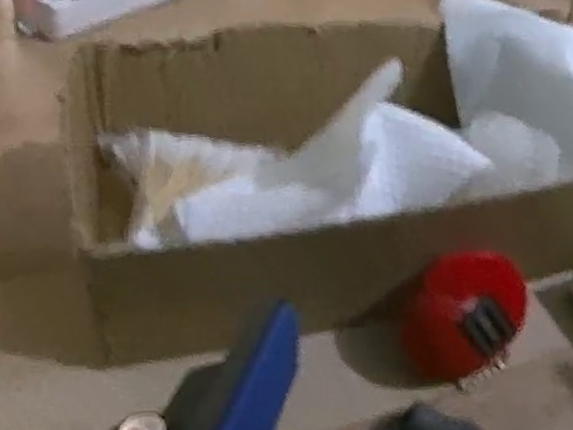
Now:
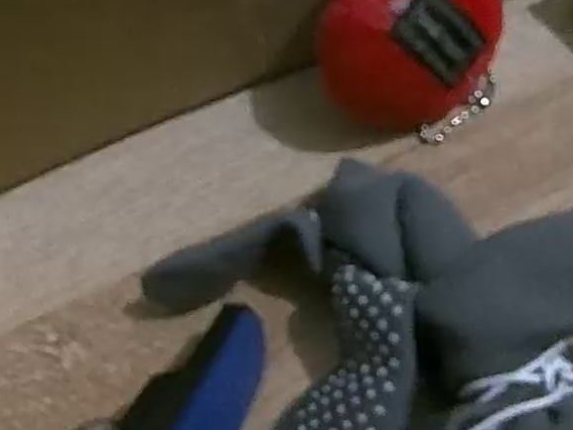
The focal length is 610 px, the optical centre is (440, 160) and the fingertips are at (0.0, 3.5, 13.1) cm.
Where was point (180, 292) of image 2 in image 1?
out of view
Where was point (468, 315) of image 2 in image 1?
out of view
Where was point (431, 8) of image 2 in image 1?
[486, 309]
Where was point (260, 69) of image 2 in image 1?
[347, 318]
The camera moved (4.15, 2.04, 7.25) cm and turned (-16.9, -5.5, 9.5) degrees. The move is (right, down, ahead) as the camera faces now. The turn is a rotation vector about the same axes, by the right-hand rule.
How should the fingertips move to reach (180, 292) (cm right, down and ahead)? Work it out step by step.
Match in image 1: out of view, so can't triangulate
Estimated depth ≈ 12.0 cm
Right of the camera ≈ -5.6 cm
Down from the camera ≈ 2.8 cm
Offset = (right, down, depth) - fingertips = (-5.6, 2.8, 12.0) - (0.0, 3.5, 13.1) = (-5.6, -0.7, -1.1) cm
Between the fingers? no
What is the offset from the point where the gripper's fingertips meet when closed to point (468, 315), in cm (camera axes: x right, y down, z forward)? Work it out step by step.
Match in image 1: out of view, so can't triangulate
Estimated depth ≈ 10.2 cm
Right of the camera = (x - centre x) · depth / focal length = (468 - 440) · 10.2 / 610 = 0.5 cm
Down from the camera = (y - centre y) · depth / focal length = (315 - 160) · 10.2 / 610 = 2.6 cm
Offset = (right, down, depth) - fingertips = (0.5, 2.6, 10.2) - (0.0, 3.5, 13.1) = (0.5, -0.9, -2.9) cm
Between the fingers? maybe
